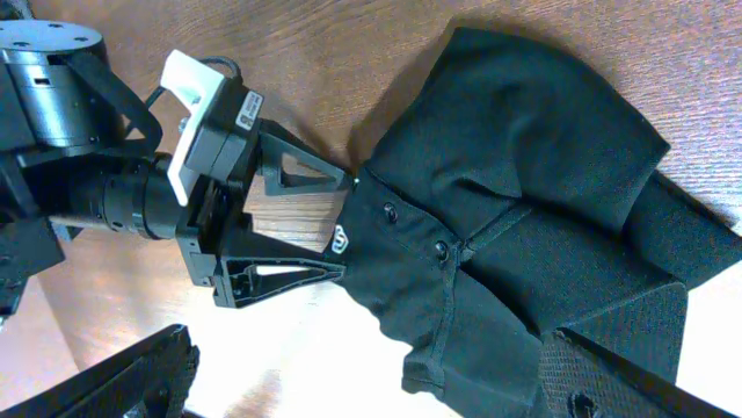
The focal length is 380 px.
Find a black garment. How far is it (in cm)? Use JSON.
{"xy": [524, 232], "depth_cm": 19.7}
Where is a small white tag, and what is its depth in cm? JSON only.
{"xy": [253, 100], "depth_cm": 20.4}
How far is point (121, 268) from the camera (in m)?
0.603
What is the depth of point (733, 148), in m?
0.184
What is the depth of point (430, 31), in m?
0.243
